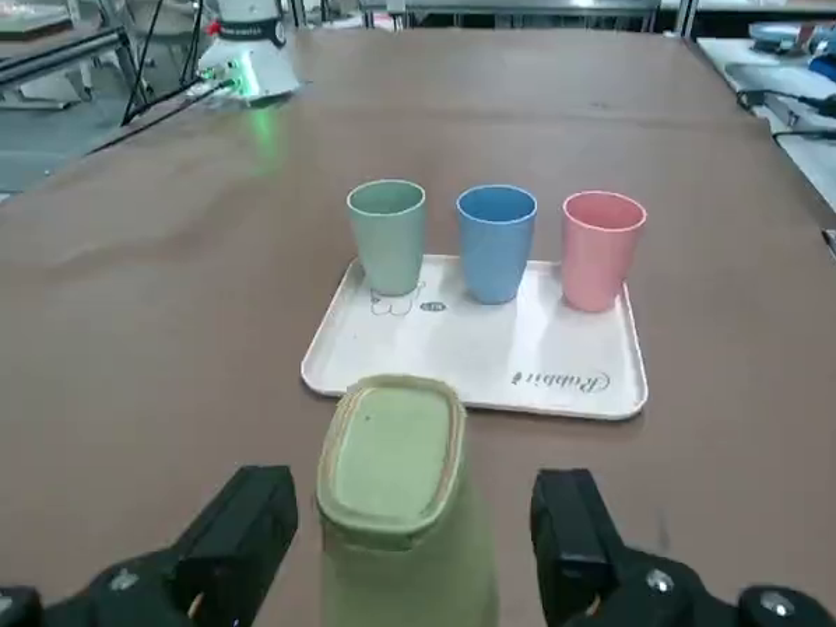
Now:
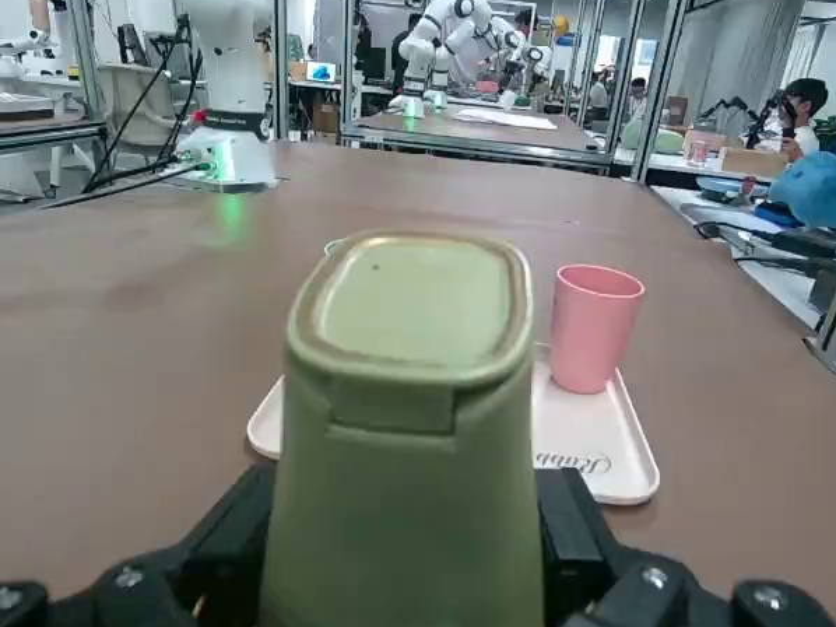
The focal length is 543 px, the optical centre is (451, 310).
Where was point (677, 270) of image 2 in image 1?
[707, 158]
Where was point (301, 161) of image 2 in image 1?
[323, 57]
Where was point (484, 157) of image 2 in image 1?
[518, 17]
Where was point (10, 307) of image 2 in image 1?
[92, 263]
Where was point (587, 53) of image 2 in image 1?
out of view
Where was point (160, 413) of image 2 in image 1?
[230, 358]
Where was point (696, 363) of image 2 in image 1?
[707, 269]
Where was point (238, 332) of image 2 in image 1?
[283, 272]
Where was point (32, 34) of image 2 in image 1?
out of view
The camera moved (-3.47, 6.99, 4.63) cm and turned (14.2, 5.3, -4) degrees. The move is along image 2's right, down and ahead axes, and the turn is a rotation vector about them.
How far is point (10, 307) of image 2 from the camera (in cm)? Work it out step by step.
In image 1: (92, 263)
Lens distortion: small
Corrected for the turn = (92, 263) rotated by (-14.2, -5.3, 4) degrees = (13, 371)
Shift in y = 371 - 307 = 64 px
Pixels from centre = 371 - 310 = 61 px
Depth = (focal length · move down - pixels from centre · move ahead) / shift = (543 · 6.99 - 61 · 4.63) / 64 = (3795.57 - 282.43) / 64 = 3513.14 / 64 = 54.9 cm
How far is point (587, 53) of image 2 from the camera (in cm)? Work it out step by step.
In image 1: out of view, so can't triangulate
Depth by eye ≈ 485.7 cm
